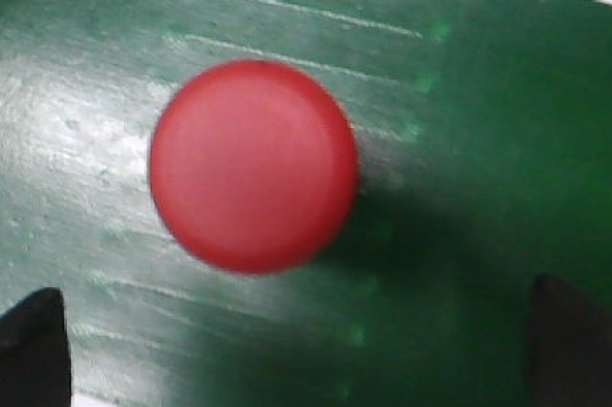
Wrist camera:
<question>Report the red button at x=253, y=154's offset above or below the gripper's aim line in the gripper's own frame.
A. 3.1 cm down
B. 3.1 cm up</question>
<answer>B.</answer>
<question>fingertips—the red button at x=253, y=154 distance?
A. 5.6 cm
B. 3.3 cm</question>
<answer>B.</answer>
